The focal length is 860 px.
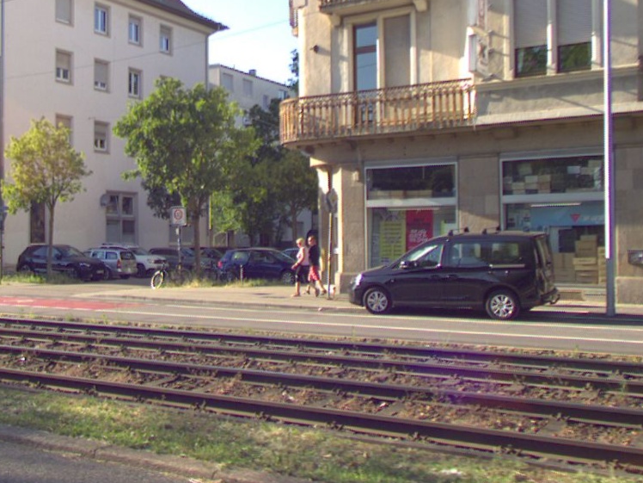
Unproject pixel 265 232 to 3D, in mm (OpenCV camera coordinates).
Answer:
(-4249, -598, 63854)

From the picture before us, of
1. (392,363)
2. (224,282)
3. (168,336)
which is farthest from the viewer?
(224,282)

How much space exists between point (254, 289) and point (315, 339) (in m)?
15.2

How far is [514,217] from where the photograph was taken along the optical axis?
79.9 feet

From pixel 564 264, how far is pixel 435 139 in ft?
15.0

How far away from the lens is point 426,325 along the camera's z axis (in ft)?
56.9

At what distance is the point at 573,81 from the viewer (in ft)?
74.1

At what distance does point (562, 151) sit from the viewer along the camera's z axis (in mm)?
23364

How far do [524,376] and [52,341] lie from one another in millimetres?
6611

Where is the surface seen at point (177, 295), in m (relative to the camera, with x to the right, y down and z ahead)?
(-4.29, 1.58, 25.43)

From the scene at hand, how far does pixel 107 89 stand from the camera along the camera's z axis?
48724mm

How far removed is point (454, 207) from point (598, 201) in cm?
357

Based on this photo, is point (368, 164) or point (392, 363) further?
point (368, 164)

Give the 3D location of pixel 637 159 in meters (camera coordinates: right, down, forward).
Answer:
(7.32, -1.91, 22.64)

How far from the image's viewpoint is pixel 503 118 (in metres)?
23.2

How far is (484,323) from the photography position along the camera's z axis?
715 inches

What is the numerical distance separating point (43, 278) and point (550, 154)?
21336 millimetres

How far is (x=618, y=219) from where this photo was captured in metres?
22.9

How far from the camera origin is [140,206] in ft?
169

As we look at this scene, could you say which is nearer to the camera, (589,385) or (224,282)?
(589,385)

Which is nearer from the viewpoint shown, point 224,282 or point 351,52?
point 351,52

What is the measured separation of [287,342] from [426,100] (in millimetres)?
13349

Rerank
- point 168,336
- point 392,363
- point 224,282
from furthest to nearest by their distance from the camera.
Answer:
point 224,282 > point 168,336 > point 392,363
